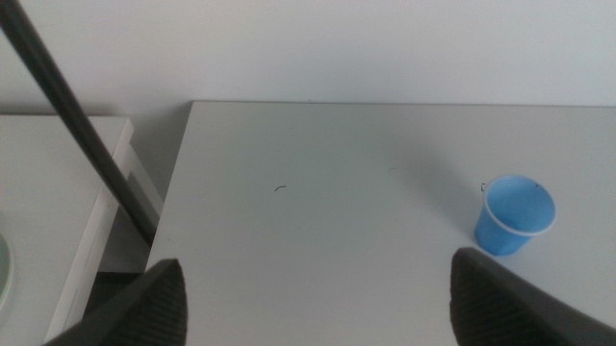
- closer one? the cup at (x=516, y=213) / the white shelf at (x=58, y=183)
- The cup
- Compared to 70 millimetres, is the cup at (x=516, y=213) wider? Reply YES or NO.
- YES
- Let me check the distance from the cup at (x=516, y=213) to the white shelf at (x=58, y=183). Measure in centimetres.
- About 57 centimetres
